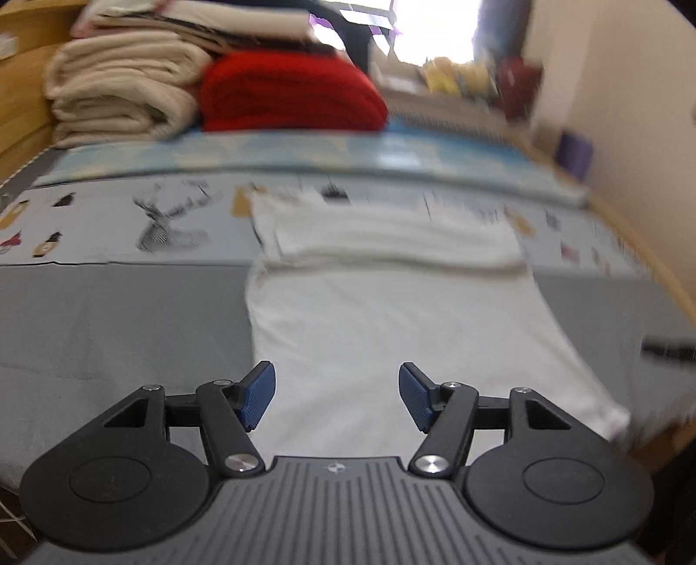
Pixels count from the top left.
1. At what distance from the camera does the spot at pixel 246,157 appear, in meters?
0.708 m
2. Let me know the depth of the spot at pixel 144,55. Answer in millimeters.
652 mm
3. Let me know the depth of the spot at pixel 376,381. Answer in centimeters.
32.1 cm
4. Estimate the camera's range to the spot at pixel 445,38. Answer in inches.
66.7 in
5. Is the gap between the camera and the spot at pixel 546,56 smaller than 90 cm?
no
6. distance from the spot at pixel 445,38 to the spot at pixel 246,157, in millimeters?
2034 mm
